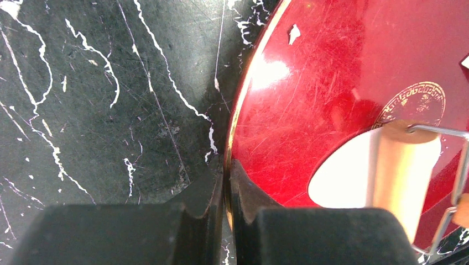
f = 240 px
> The red plate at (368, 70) sideways from the fingers: how far?
[A] 8.7 centimetres right
[B] 8.7 centimetres left
A
> Compute the distance between the fingertips and the tiny white scrap at (295, 34).
[A] 5.2 centimetres
[B] 8.3 centimetres
B
> Horizontally speaking, is the wooden roller at (409, 150) right of the tool tip?
[A] Yes
[B] No
A
> Determine the axial distance between the fingertips and the wooden roller at (409, 150). In centimetres, please.
0.5 centimetres
